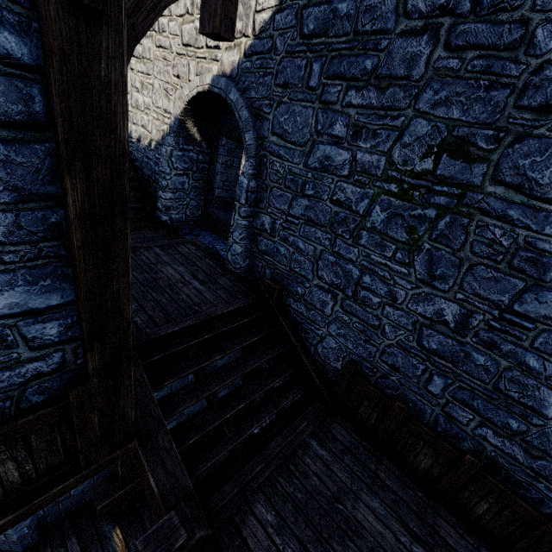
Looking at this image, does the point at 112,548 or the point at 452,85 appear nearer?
the point at 452,85

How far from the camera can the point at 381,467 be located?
14.4ft

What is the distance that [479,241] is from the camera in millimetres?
3295

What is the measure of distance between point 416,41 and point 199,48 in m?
4.66

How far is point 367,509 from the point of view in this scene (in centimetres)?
381

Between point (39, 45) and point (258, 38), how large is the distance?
4.73 m

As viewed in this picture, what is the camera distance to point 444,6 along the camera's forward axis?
10.1 feet

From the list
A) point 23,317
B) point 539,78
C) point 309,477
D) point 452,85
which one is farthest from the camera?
point 309,477

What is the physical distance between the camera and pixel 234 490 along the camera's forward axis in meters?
3.61

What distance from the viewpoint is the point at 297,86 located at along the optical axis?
177 inches

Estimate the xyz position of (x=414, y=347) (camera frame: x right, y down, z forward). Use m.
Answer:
(2.04, 1.05, 4.07)

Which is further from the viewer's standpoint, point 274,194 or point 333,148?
point 274,194

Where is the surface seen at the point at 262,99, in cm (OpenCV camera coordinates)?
(-24, -322, 504)

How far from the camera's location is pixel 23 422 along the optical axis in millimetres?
2047

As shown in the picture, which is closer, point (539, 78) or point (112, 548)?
point (539, 78)

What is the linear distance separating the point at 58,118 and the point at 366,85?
3818mm

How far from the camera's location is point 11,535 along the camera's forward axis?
438cm

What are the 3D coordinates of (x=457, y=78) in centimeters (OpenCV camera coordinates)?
(206, -224, 313)

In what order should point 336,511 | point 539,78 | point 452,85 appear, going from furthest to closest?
1. point 336,511
2. point 452,85
3. point 539,78

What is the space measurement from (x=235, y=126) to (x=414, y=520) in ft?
27.3

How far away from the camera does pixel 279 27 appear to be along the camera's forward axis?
14.8 ft

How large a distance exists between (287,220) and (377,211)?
1.73 metres

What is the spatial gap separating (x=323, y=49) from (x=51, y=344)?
4.97m
